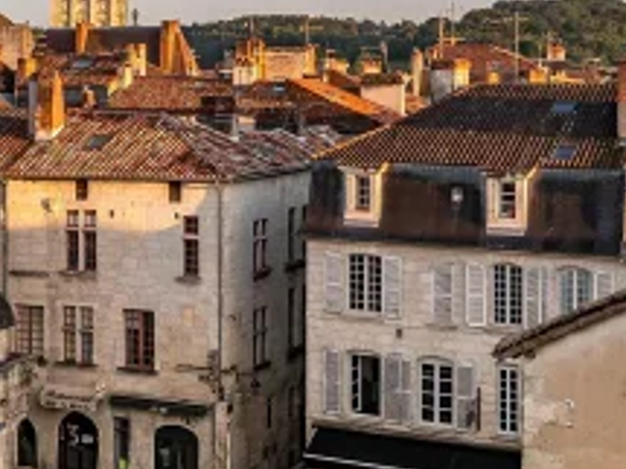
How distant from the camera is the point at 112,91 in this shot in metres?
71.4

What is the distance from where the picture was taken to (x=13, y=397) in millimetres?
46327

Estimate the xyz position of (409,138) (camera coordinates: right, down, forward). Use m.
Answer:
(2.34, -2.36, 44.57)

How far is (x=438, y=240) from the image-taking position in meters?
43.0

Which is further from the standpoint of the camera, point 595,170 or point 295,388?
point 295,388

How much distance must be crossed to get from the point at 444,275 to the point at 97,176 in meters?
10.6

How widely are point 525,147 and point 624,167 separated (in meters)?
2.73

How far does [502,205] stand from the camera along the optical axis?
139ft

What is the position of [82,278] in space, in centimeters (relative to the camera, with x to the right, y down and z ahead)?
(-633, 119, 4857)

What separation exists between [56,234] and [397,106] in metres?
25.1

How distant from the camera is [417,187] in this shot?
43442 millimetres

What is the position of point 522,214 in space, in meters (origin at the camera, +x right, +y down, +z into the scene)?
(4.83, -0.45, 42.15)

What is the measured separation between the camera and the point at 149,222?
47.8 metres

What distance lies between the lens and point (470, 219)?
140 feet

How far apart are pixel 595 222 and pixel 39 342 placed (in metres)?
16.3

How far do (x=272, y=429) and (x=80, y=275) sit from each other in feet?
23.1

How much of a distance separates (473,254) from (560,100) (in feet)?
15.8

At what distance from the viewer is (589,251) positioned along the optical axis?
41.3 m

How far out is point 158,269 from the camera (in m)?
47.7
